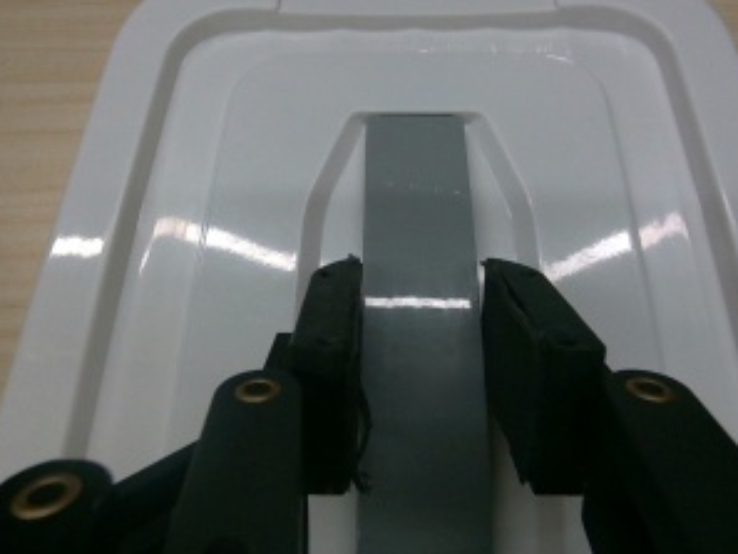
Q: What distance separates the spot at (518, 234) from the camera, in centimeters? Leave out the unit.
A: 13.4
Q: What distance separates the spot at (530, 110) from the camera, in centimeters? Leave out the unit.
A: 14.8
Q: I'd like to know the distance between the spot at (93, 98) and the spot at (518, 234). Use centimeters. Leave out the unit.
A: 12.8
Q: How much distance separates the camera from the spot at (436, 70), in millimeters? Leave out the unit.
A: 155
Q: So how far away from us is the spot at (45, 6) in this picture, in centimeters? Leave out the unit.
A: 17.4
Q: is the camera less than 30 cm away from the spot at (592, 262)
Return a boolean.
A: true
